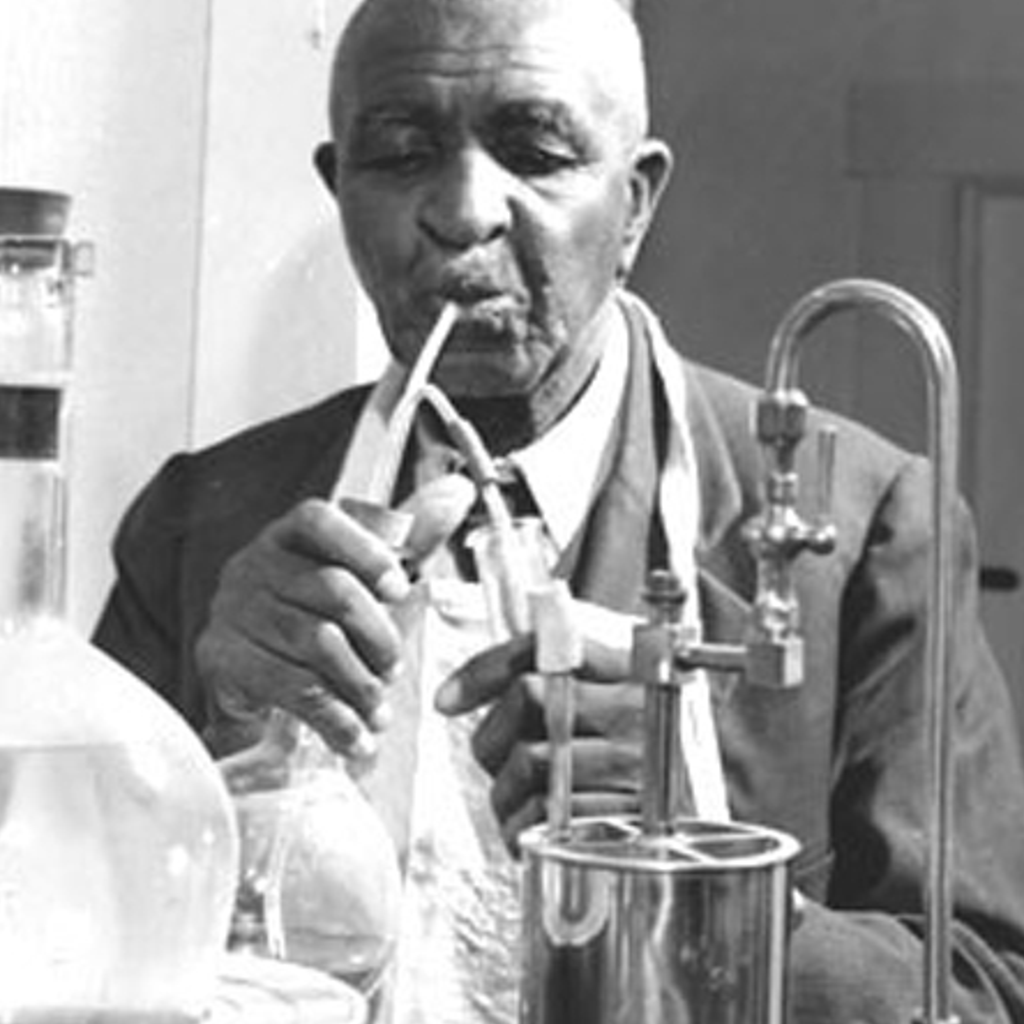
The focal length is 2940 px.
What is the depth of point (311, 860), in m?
1.329
